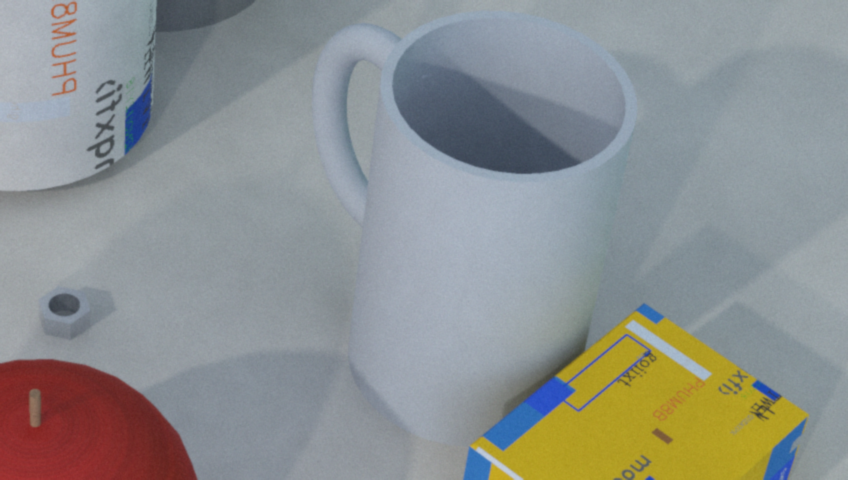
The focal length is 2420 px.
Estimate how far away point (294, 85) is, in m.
0.755
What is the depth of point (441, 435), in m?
0.654
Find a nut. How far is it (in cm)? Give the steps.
Location: (61, 303)
Edge pixels: (64, 287), (64, 338)
Apparent size = 338 - 287 = 51 px
Actual size ≈ 1.5 cm
Distance from the camera = focal length · actual size / apparent size = 2420 · 1.5 / 51 = 71.2 cm
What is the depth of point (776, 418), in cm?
63.2
